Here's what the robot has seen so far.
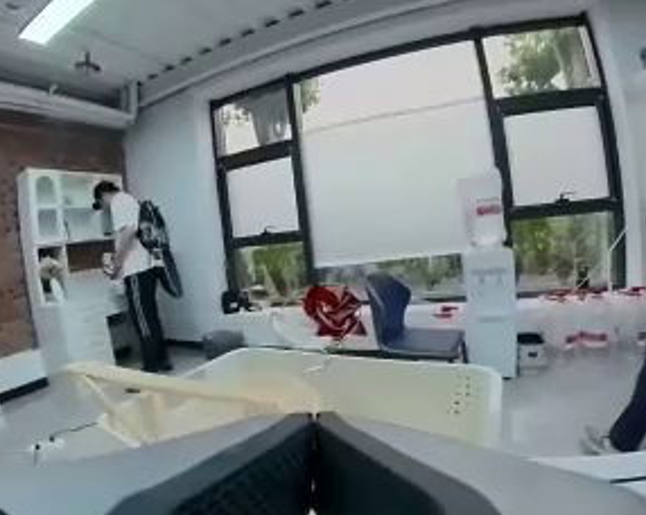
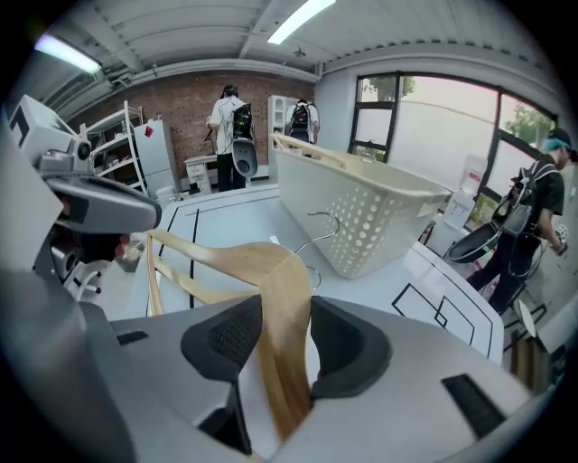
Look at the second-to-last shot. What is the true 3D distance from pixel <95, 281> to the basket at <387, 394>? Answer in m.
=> Best guess: 3.24m.
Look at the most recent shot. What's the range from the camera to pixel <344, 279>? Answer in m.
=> Its depth is about 0.20m.
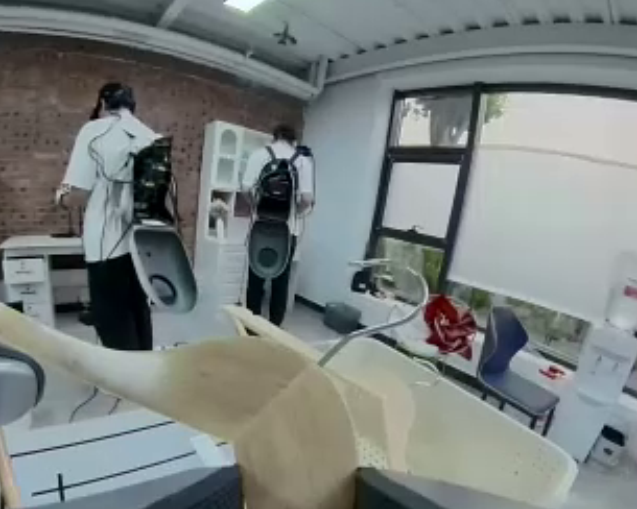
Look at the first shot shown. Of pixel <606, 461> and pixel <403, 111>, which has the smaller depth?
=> The closer one is pixel <606, 461>.
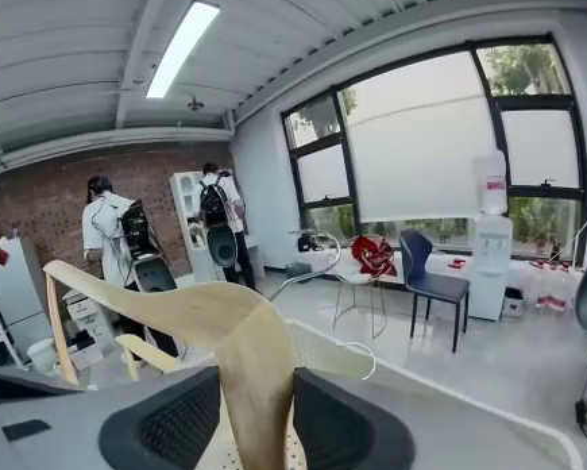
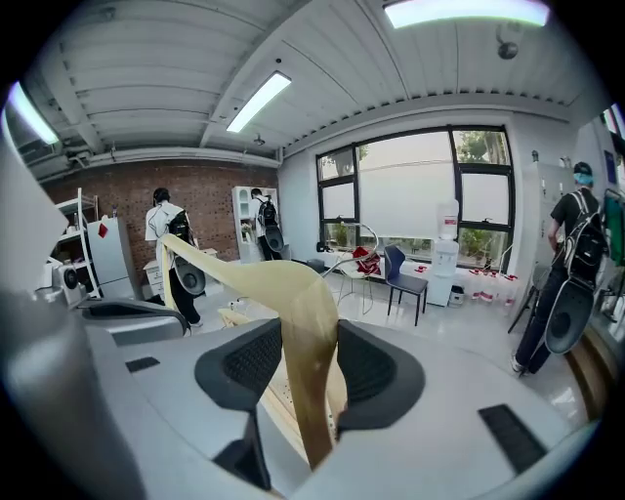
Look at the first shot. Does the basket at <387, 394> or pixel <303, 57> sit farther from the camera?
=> Pixel <303, 57> is deeper.
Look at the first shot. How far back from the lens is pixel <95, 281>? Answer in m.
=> The depth is 2.80m.
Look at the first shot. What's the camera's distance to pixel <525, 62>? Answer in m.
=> 2.29m from the camera.
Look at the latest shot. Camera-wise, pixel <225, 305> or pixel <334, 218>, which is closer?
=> pixel <225, 305>
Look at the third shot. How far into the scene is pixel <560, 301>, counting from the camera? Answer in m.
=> I'd say 2.21m.
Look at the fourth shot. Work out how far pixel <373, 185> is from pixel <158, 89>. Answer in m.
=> Best guess: 2.63m.
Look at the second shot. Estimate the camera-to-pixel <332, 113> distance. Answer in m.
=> The camera is 2.56m from pixel <332, 113>.
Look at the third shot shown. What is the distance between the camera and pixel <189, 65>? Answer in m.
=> The depth is 3.02m.
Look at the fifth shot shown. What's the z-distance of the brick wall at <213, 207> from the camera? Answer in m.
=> Roughly 2.71m from the viewpoint.
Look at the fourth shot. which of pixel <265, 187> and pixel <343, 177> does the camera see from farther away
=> Pixel <265, 187>, it's more distant.
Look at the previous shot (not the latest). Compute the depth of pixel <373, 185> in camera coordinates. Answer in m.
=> Estimated at 2.58m.
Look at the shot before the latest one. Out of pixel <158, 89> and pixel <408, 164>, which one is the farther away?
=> It's pixel <408, 164>.
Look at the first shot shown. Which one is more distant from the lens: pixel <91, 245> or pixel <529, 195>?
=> pixel <91, 245>
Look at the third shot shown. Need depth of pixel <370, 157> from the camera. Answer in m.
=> I'd estimate 3.37m.
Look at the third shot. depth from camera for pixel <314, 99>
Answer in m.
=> Pixel <314, 99> sits about 3.97m away.
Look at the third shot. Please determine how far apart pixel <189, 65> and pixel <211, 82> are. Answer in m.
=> Around 0.30m, point to point.
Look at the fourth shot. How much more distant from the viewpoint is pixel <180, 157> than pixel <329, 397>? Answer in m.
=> Roughly 2.96m.
